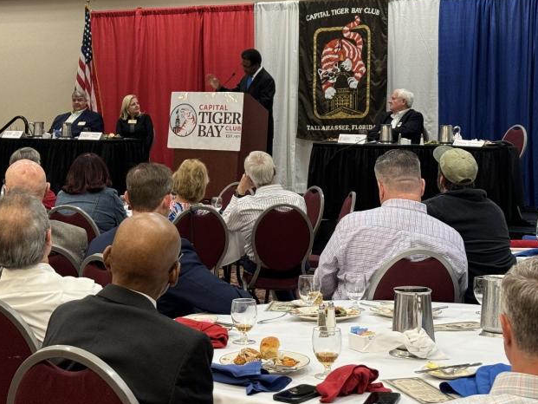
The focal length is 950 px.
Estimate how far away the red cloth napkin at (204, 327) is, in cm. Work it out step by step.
Edge pixels: (182, 317), (224, 347)
Real size ≈ 15.9 cm
Apparent size = √((224 - 182)² + (347 - 317)²) = 52 px
Distance from the camera = focal length × real size / apparent size = 950 × 15.9 / 52 = 290.5 cm
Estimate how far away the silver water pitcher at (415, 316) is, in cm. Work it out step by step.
Edge pixels: (429, 288), (429, 337)
Real size ≈ 15.0 cm
Apparent size = 337 - 288 = 49 px
Distance from the camera = focal length × real size / apparent size = 950 × 15.0 / 49 = 290.8 cm
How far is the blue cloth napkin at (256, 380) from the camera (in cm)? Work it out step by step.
Edge pixels: (213, 380), (289, 377)
Real size ≈ 19.8 cm
Apparent size = √((289 - 213)² + (380 - 377)²) = 76 px
Distance from the camera = focal length × real size / apparent size = 950 × 19.8 / 76 = 247.5 cm
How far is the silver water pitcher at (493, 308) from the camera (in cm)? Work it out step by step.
Edge pixels: (492, 275), (491, 334)
Real size ≈ 19.0 cm
Apparent size = √((492 - 491)² + (334 - 275)²) = 59 px
Distance from the camera = focal length × real size / apparent size = 950 × 19.0 / 59 = 305.9 cm
